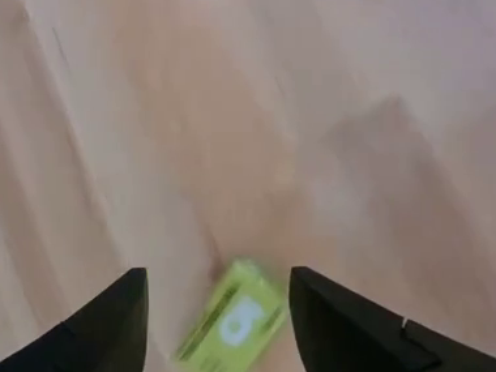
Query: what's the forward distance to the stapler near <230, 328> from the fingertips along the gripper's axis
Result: 44 millimetres
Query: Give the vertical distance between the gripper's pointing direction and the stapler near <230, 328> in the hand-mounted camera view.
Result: 42 millimetres down
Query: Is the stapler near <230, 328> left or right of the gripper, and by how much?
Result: 6 millimetres to the right
